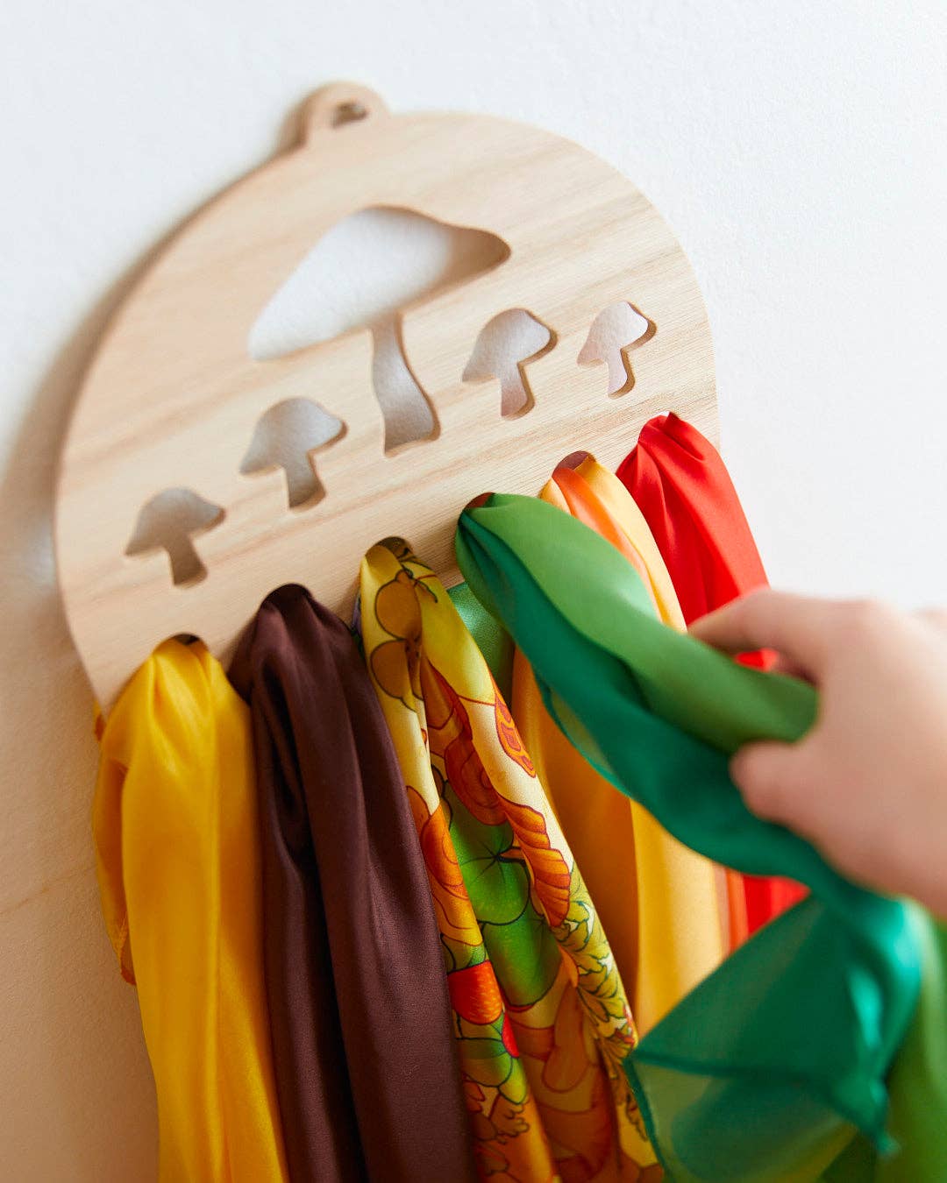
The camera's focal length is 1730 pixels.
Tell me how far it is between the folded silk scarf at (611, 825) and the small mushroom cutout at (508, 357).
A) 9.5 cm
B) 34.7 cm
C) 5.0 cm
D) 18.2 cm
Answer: D
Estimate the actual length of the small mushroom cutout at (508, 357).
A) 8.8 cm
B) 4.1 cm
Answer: B
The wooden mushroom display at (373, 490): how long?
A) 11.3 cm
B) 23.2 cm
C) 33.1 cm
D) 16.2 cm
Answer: B
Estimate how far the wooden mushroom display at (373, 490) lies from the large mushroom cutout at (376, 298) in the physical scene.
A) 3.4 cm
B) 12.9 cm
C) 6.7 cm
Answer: C
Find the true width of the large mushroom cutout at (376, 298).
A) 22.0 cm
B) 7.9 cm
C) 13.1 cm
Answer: B
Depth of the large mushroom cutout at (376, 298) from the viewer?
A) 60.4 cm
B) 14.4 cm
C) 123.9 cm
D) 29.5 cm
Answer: A
